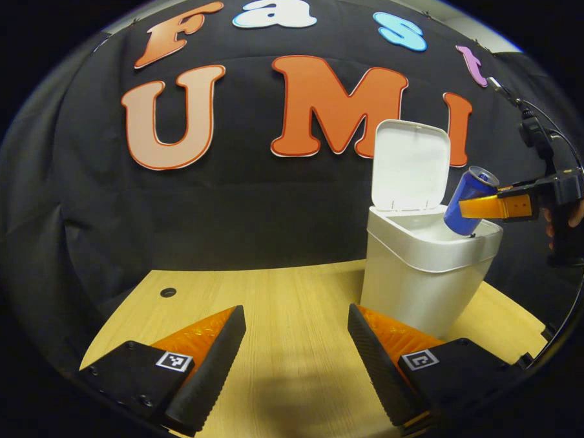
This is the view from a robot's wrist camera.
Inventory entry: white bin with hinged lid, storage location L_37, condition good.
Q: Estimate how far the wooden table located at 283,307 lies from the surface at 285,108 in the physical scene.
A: Approx. 53.9cm
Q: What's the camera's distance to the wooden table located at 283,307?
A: Approx. 47.5cm
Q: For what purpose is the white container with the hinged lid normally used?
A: Holding rubbish
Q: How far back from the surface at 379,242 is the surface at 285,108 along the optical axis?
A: Approx. 7.8cm
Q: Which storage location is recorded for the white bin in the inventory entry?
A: L_37
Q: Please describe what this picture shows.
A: A gripper holds a blue can over an open white bin on a wooden table, with colourful letters on a black backdrop and a second gripper's fingers in the foreground.
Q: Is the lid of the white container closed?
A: No, the lid of the white container is open.
